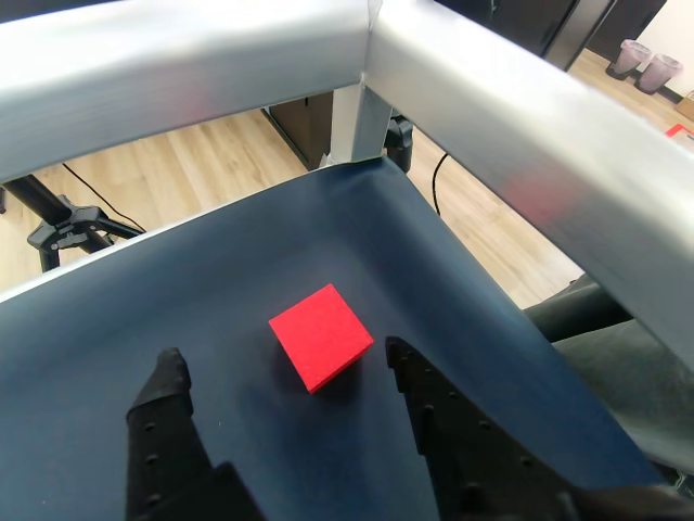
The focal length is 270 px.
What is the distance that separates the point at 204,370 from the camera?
0.154 m

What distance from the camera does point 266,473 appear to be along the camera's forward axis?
132mm

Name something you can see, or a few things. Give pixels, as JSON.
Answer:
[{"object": "small matte bright-red cube", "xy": [321, 335]}]

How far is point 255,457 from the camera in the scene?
0.442ft

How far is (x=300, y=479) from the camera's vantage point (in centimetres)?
13.2
